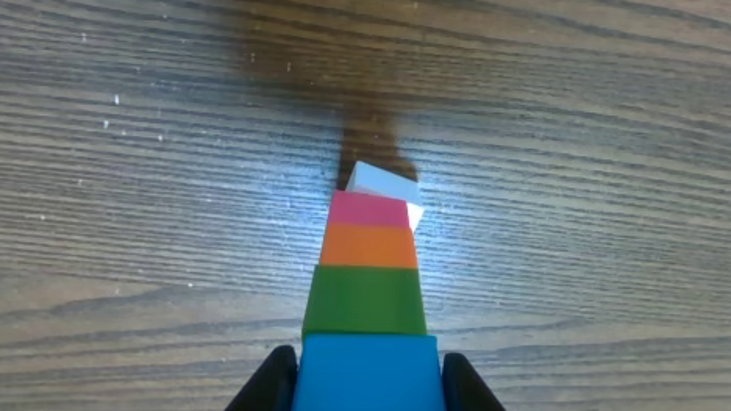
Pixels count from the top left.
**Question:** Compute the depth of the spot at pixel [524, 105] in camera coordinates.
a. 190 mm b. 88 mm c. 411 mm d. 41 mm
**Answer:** a. 190 mm

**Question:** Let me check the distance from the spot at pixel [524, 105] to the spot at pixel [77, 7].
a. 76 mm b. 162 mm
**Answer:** b. 162 mm

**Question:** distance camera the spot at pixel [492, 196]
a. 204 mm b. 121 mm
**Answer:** a. 204 mm

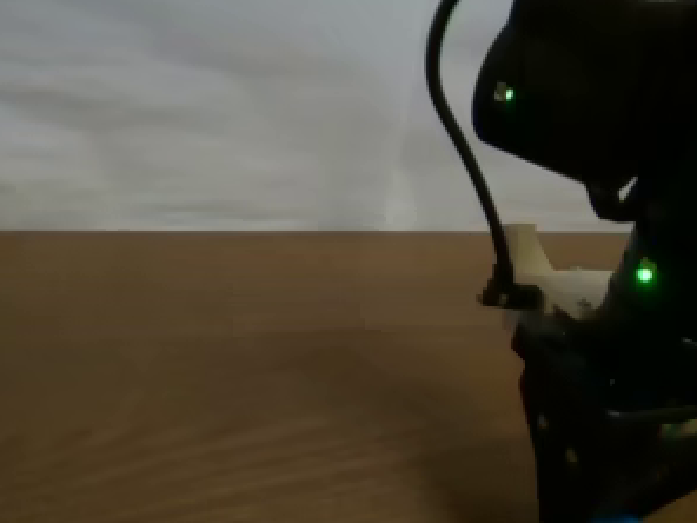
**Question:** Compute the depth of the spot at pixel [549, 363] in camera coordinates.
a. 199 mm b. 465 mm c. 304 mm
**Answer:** c. 304 mm

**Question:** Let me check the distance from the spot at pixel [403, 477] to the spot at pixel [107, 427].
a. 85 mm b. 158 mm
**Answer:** b. 158 mm

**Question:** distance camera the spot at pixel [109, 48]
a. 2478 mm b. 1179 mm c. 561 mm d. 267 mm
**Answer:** c. 561 mm

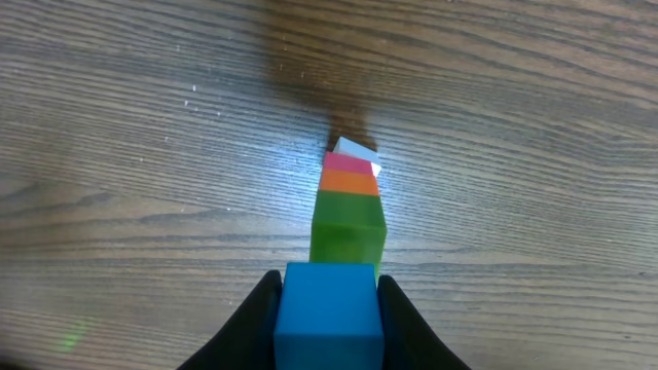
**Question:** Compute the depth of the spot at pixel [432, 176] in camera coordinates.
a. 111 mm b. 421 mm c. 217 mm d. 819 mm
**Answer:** c. 217 mm

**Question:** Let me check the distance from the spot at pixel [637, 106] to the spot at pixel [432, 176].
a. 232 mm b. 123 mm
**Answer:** b. 123 mm

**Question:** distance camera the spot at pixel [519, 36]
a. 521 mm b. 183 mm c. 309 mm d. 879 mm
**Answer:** b. 183 mm

